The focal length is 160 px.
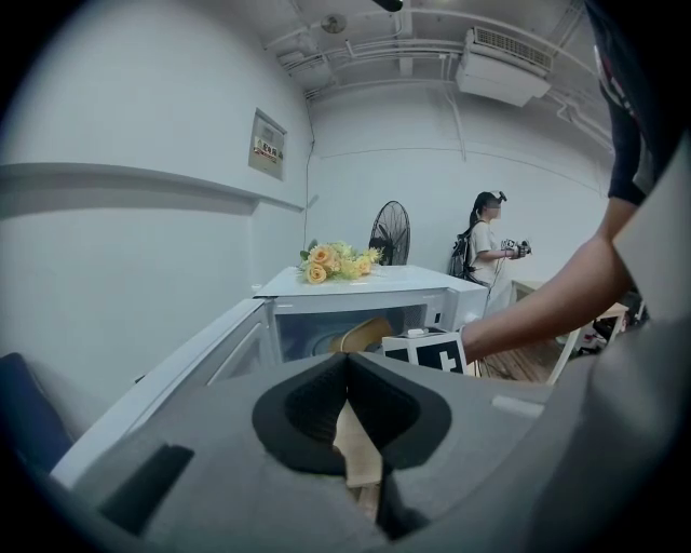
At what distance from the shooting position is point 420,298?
0.287 meters

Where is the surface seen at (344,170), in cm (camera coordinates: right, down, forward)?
(0.0, -118.4, 168.6)

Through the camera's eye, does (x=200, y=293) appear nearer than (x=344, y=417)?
No

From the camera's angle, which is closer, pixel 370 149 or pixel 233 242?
pixel 233 242

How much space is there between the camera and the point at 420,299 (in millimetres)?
288

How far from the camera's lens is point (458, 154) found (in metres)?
1.323

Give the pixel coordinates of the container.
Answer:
[363, 335]

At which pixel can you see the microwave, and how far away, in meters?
[355,286], 0.289 meters

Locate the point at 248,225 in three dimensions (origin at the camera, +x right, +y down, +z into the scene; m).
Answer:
(-0.820, -0.414, 1.250)

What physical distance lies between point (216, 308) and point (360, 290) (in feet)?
4.058

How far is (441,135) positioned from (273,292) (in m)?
2.234

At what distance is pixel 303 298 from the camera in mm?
246

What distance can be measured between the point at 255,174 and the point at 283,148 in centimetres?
55.4

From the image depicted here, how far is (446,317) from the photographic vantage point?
299 mm

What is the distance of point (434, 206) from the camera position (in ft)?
4.920

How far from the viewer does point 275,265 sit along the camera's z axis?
153.9 cm

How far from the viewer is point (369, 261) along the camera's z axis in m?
0.374

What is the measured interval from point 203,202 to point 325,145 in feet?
5.097
